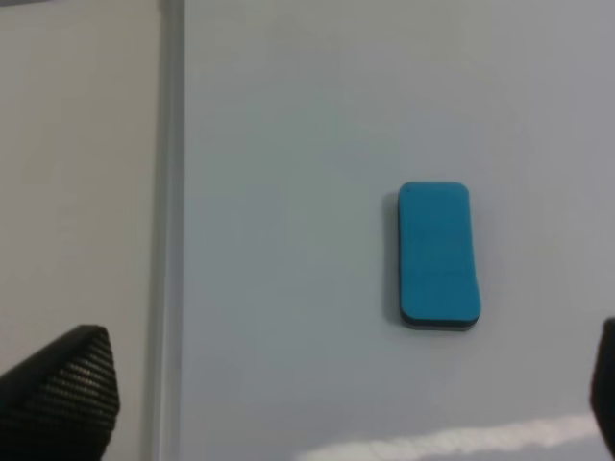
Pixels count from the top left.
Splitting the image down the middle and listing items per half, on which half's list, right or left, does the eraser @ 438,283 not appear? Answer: Left
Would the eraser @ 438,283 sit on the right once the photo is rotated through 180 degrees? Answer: No
